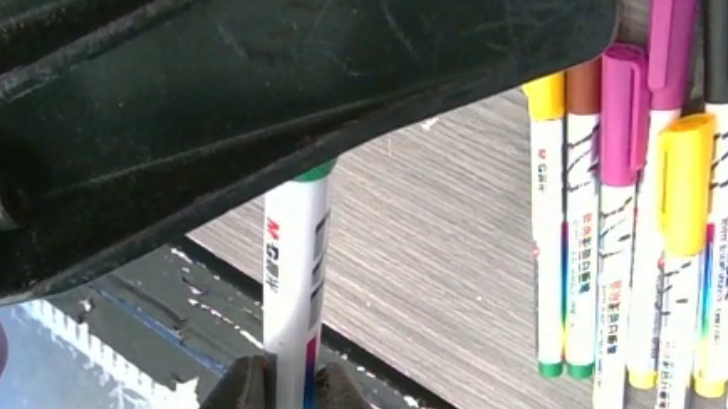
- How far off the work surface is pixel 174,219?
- 18.2 centimeters
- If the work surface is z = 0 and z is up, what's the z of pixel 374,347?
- 0.0 centimeters
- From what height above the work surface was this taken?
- 23.6 centimeters
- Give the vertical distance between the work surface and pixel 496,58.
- 15.8 centimeters
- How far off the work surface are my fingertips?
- 14.1 centimeters
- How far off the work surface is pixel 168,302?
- 0.0 centimeters
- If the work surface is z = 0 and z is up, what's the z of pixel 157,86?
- 17.9 centimeters
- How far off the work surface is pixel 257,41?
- 17.3 centimeters
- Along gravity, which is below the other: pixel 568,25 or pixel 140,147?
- pixel 568,25
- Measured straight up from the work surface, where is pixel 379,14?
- 16.6 centimeters
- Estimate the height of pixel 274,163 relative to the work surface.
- 17.4 centimeters
